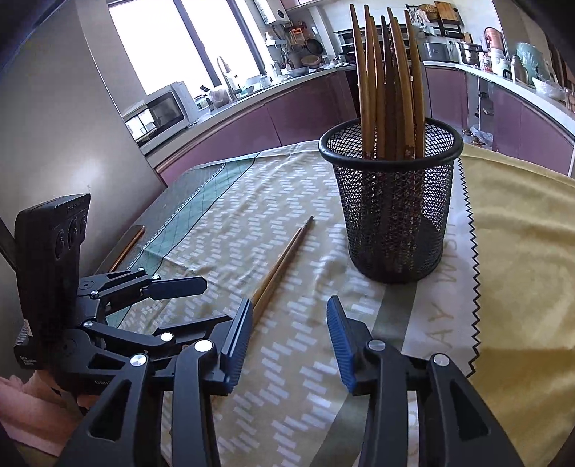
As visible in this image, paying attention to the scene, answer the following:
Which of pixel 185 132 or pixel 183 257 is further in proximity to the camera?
pixel 185 132

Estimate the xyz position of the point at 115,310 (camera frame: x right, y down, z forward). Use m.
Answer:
(-0.144, 0.061, 0.137)

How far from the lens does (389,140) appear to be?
0.131 m

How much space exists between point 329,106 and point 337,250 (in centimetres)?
202.1

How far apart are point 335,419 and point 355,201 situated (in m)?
0.125

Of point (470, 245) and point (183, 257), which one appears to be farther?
point (183, 257)

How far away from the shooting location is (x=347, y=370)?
69 millimetres

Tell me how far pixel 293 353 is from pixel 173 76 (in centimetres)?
180.9

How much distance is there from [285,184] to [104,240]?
52.2cm

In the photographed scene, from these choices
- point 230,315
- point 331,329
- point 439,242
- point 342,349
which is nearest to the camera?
point 342,349

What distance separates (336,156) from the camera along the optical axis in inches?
4.07

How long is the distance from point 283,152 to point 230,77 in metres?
1.495

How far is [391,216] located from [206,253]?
0.673ft

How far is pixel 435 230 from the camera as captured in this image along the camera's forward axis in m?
0.114

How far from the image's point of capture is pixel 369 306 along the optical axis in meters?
0.138

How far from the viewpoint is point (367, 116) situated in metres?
0.131

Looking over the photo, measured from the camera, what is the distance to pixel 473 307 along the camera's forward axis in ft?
0.341

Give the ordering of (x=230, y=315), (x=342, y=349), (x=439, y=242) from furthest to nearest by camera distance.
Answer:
(x=230, y=315), (x=439, y=242), (x=342, y=349)

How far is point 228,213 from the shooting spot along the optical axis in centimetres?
29.1

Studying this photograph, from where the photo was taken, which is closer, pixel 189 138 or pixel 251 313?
pixel 251 313

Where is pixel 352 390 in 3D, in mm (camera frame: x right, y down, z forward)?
(23, 53, 60)

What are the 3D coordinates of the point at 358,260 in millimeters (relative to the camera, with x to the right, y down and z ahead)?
(52, 19, 158)

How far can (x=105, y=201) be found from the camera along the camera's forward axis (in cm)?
45.2
